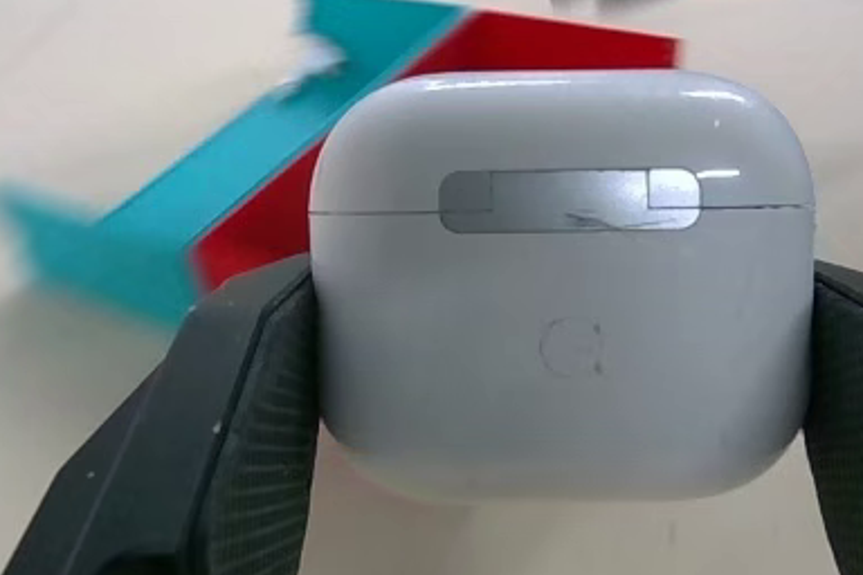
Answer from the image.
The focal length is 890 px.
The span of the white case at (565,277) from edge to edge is 2 in.
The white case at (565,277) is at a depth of 3 in.
